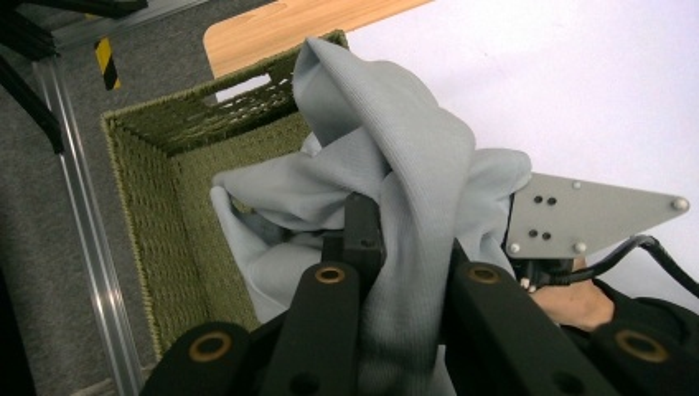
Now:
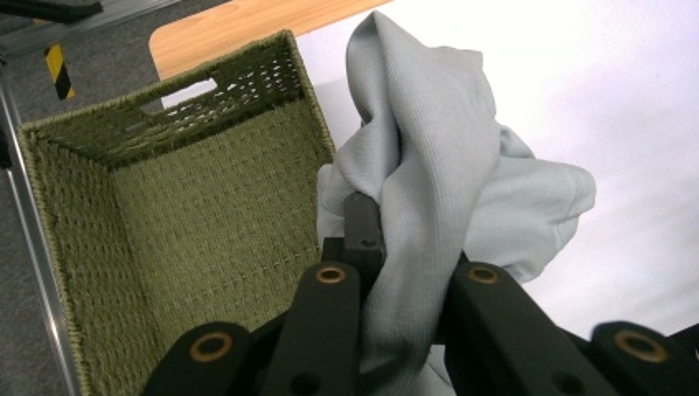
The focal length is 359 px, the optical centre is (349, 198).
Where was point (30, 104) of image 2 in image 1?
[81, 94]
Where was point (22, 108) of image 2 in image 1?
[73, 97]
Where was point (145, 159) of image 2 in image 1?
[200, 147]
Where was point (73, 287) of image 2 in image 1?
[145, 258]
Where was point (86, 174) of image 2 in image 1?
[151, 158]
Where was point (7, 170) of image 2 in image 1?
[60, 155]
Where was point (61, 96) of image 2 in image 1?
[109, 87]
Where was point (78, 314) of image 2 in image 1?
[149, 282]
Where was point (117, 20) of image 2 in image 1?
[161, 15]
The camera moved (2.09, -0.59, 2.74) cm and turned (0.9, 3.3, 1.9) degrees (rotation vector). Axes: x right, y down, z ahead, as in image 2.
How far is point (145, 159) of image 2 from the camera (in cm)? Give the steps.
In image 1: (200, 147)
Lens distortion: small
With the camera's turn undone = (200, 147) rotated by (-0.9, -3.3, -1.9) degrees = (174, 157)
Parallax in x = 174 - 145 = 29 px
Pixels from centre = 174 - 349 = -175 px
Depth = (focal length × move right - pixels from centre × move ahead) / parallax = (359 × 2.09 - (-175) × 2.74) / 29 = (750.31 - (-479.5)) / 29 = 1229.81 / 29 = 42.4 cm
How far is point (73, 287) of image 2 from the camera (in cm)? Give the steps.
In image 1: (145, 258)
Lens distortion: small
With the camera's turn undone = (145, 258) rotated by (-0.9, -3.3, -1.9) degrees = (118, 273)
Parallax in x = 118 - 73 = 45 px
Pixels from centre = 118 - 349 = -231 px
Depth = (focal length × move right - pixels from centre × move ahead) / parallax = (359 × 2.09 - (-231) × 2.74) / 45 = (750.31 - (-632.94)) / 45 = 1383.25 / 45 = 30.7 cm
